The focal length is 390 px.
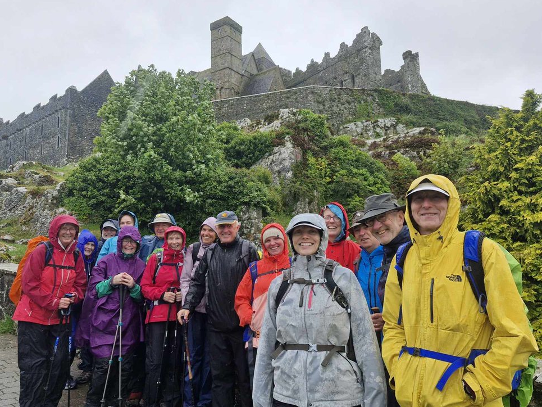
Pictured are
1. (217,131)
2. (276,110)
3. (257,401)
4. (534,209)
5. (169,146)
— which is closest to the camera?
(257,401)

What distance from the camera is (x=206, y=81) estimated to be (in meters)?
17.4

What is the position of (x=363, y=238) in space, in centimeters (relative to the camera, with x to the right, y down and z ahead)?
(88, 33, 378)

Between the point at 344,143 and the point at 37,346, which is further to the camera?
the point at 344,143

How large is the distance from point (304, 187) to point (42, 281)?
45.0 ft

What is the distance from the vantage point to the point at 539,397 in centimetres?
288

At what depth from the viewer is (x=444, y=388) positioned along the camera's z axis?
2.07m

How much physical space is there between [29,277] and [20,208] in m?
13.7

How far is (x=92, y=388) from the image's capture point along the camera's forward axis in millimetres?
4510

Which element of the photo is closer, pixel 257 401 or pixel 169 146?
pixel 257 401

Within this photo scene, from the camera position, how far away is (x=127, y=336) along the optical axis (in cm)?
474

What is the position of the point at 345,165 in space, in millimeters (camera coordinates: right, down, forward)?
(3645, -1866, 19140)

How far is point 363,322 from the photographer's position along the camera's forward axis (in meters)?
2.64

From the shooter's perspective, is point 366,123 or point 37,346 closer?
point 37,346

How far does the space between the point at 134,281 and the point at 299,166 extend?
1431 cm

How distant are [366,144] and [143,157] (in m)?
14.6

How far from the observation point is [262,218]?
15.2 metres

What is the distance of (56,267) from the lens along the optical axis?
186 inches

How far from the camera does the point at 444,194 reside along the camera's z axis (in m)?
2.26

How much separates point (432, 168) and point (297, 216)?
1744 centimetres

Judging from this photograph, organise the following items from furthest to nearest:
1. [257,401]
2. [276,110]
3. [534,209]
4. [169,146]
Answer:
[276,110] → [169,146] → [534,209] → [257,401]

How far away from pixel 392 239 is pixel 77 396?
468 cm

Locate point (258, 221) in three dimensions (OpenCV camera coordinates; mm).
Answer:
(-497, 686, 14956)
